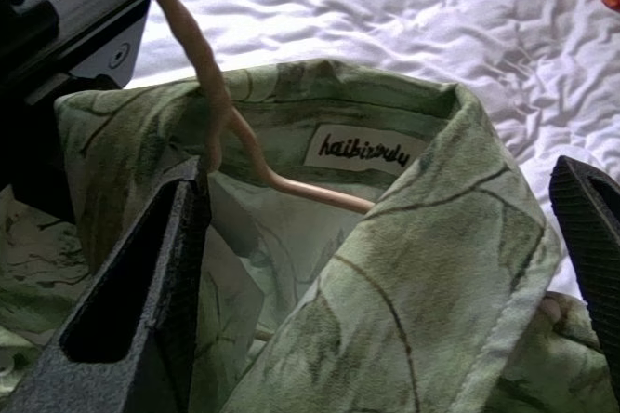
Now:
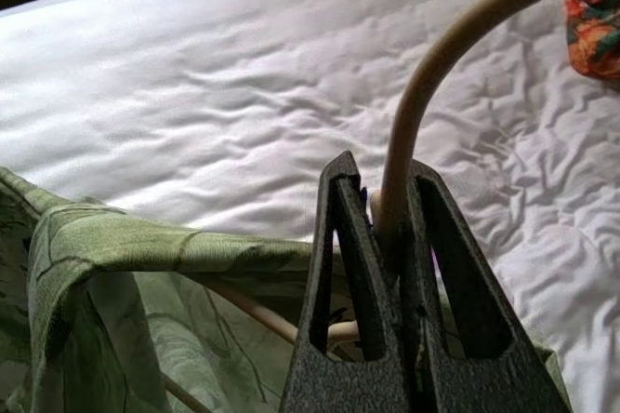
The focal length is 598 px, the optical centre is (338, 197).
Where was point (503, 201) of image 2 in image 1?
[520, 118]
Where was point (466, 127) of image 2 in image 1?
[492, 45]
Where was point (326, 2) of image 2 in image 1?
out of view
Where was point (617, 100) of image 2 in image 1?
out of view
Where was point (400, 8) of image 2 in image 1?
out of view
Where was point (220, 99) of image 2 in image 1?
out of view
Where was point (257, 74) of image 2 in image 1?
out of view
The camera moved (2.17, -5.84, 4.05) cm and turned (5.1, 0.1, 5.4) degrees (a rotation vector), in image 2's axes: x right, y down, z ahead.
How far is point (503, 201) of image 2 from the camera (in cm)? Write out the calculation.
In image 1: (520, 118)
Lens distortion: small
Without the rotation = (520, 118) rotated by (-5.1, -0.1, -5.4) degrees = (512, 155)
Disparity in y = 155 - 201 = -46 px
Pixels from centre = 155 - 197 = -42 px
Depth = (focal length × move down - pixels from centre × move ahead) / disparity = (598 × (-5.84) - (-42) × 4.05) / (-46) = (-3492.32 - (-170.1)) / (-46) = -3322.22 / (-46) = 72.2 cm
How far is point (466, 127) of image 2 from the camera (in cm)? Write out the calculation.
In image 1: (492, 45)
Lens distortion: small
Without the rotation = (492, 45) rotated by (-5.1, -0.1, -5.4) degrees = (476, 87)
Disparity in y = 87 - 127 = -40 px
Pixels from centre = 87 - 197 = -110 px
Depth = (focal length × move down - pixels from centre × move ahead) / disparity = (598 × (-5.84) - (-110) × 4.05) / (-40) = (-3492.32 - (-445.5)) / (-40) = -3046.82 / (-40) = 76.2 cm
